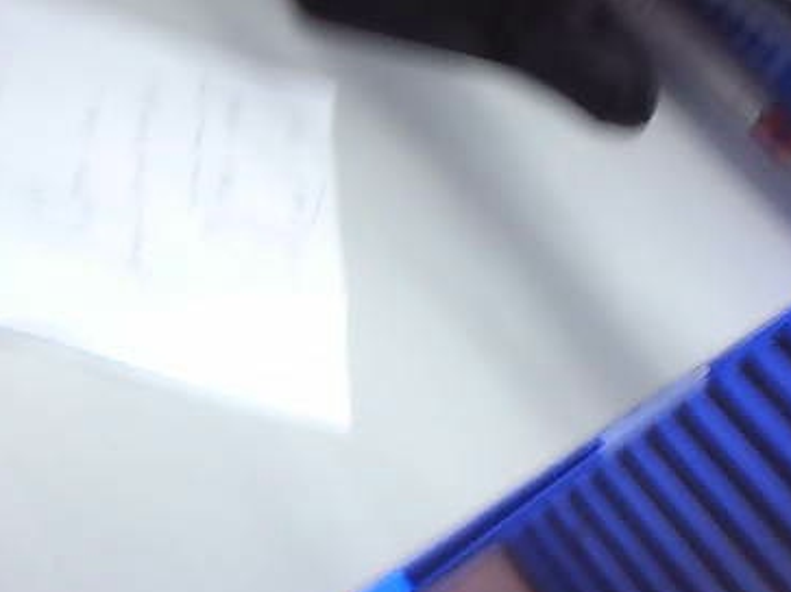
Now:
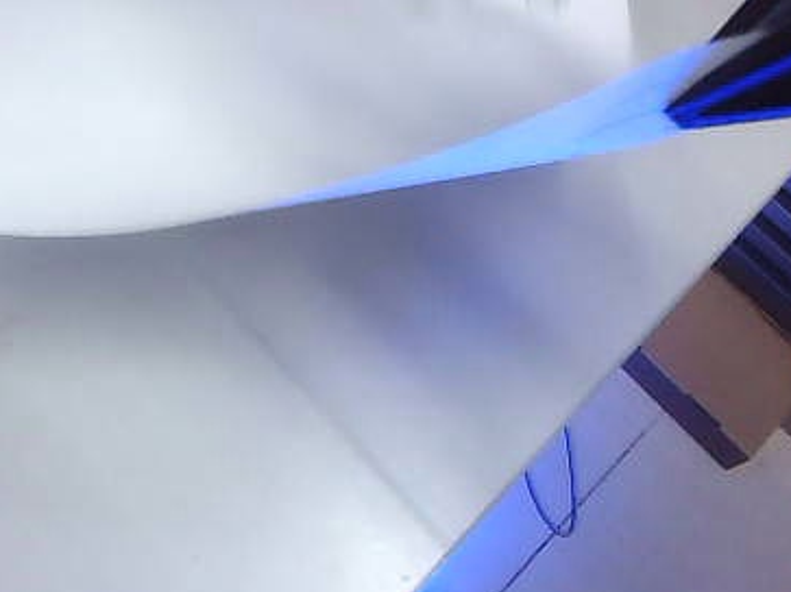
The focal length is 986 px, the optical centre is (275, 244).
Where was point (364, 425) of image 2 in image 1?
[249, 495]
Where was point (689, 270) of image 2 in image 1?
[553, 453]
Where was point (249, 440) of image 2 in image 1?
[139, 477]
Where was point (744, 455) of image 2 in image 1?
out of view
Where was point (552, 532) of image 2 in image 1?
out of view
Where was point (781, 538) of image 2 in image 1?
out of view
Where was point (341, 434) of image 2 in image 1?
[225, 496]
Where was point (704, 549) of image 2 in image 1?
out of view
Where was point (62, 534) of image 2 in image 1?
out of view
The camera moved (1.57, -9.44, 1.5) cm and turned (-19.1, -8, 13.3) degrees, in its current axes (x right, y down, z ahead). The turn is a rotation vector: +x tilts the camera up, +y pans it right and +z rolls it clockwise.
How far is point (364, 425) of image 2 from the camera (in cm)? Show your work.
Same point in image 1: (249, 495)
Lens distortion: small
Without the rotation = (249, 495) rotated by (19.1, 8, -13.3) degrees = (406, 147)
Parallax in y = 147 - 425 = -278 px
Pixels from centre = 147 - 244 = -97 px
Depth = (focal length * move down - pixels from centre * move ahead) / parallax = (986 * (-9.44) - (-97) * 1.5) / (-278) = (-9307.84 - (-145.5)) / (-278) = -9162.34 / (-278) = 33.0 cm
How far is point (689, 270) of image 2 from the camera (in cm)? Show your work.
Same point in image 1: (553, 453)
Lens distortion: small
Without the rotation = (553, 453) rotated by (19.1, 8, -13.3) degrees = (712, 35)
Parallax in y = 35 - 270 = -235 px
Pixels from centre = 35 - 244 = -209 px
Depth = (focal length * move down - pixels from centre * move ahead) / parallax = (986 * (-9.44) - (-209) * 1.5) / (-235) = (-9307.84 - (-313.5)) / (-235) = -8994.34 / (-235) = 38.3 cm
